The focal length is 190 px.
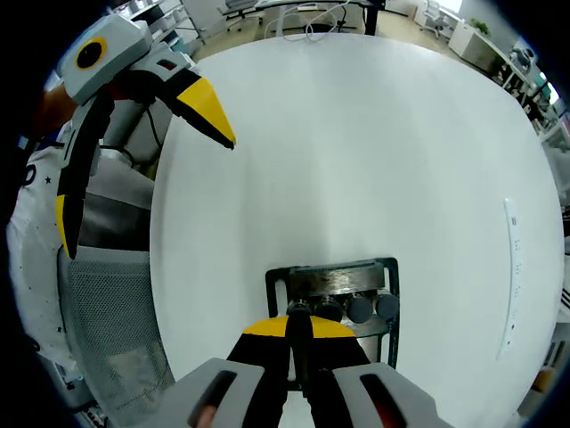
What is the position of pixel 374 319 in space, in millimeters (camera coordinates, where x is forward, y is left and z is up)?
(133, -66, -76)

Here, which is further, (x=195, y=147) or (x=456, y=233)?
(x=195, y=147)

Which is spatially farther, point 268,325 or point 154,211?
point 154,211

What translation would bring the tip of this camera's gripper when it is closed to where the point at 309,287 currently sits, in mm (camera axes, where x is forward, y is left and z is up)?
(19, -8, 14)

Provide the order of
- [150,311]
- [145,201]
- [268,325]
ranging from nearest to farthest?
[268,325]
[150,311]
[145,201]

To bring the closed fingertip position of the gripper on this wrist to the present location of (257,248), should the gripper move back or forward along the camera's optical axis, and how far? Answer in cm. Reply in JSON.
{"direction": "forward", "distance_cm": 7.5}

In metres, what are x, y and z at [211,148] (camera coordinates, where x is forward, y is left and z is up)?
(0.230, 0.116, 0.110)

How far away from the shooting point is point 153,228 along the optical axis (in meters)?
0.223

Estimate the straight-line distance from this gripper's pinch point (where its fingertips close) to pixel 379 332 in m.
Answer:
0.075

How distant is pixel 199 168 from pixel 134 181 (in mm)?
187

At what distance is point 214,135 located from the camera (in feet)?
0.294

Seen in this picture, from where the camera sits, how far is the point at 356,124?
0.694ft

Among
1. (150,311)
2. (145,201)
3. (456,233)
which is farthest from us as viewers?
(145,201)

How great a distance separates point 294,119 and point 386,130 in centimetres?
12.5

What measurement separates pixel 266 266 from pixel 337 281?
0.273ft

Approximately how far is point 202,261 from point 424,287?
26.3cm

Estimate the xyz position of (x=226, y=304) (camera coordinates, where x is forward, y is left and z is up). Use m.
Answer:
(0.195, 0.078, -0.089)

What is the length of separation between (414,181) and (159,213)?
0.345 meters

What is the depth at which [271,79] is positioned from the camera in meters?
0.243

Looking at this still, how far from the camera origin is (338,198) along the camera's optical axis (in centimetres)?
19.9

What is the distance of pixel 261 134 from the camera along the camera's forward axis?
8.81 inches

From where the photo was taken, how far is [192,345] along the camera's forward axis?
0.625 ft

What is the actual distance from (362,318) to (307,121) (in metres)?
0.229

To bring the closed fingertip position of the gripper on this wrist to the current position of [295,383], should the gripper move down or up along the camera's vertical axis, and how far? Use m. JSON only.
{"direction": "down", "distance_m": 0.120}

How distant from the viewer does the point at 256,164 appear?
217 millimetres

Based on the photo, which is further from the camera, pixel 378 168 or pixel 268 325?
pixel 378 168

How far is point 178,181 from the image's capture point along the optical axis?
0.751 feet
